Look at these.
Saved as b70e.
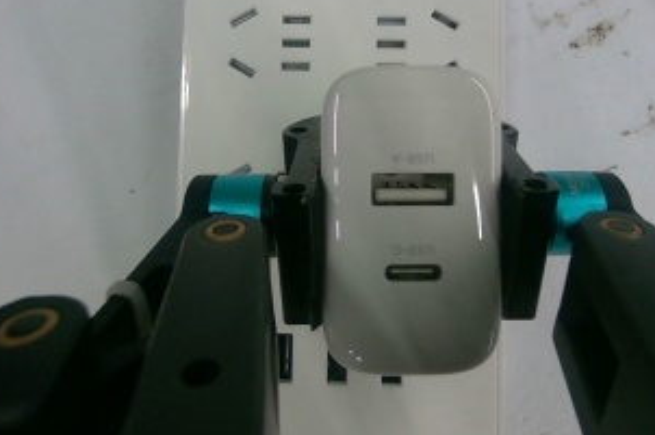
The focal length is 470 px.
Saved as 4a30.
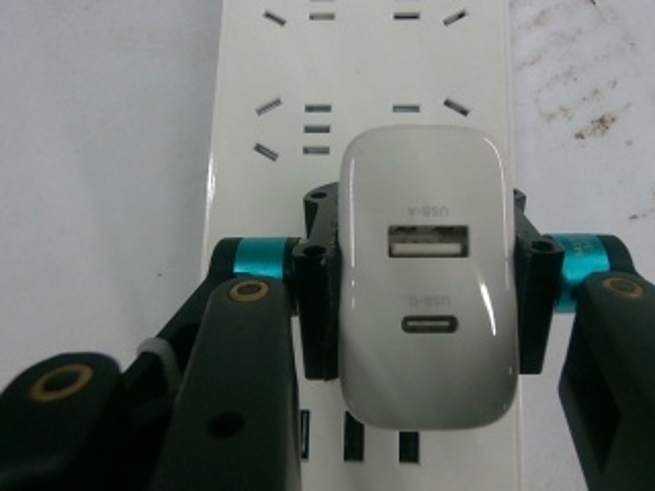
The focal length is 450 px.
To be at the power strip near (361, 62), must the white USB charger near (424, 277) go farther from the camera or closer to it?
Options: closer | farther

farther

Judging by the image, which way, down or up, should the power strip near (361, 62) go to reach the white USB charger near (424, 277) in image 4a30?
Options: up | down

down

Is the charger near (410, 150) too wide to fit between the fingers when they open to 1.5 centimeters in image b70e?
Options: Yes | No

Yes

